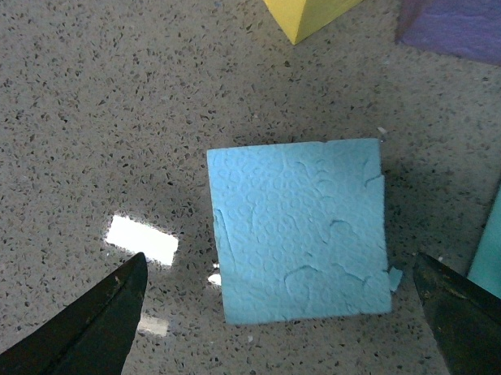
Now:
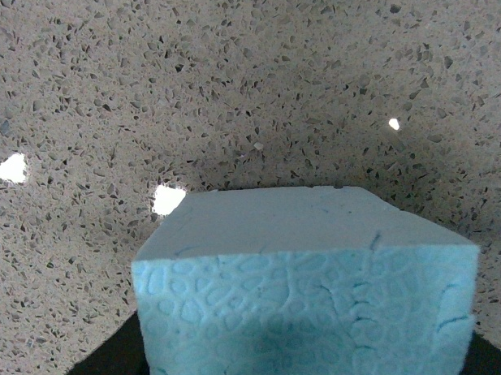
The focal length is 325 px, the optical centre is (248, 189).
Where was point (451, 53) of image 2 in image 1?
out of view
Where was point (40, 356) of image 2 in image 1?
out of view
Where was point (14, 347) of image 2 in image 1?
out of view
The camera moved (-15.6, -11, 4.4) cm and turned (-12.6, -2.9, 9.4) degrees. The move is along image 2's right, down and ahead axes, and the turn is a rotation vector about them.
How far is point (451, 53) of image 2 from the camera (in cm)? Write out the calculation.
Match in image 1: out of view, so can't triangulate
Estimated depth: about 10.0 cm
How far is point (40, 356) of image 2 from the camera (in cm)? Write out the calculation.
Match in image 1: out of view, so can't triangulate
Estimated depth: about 13.0 cm
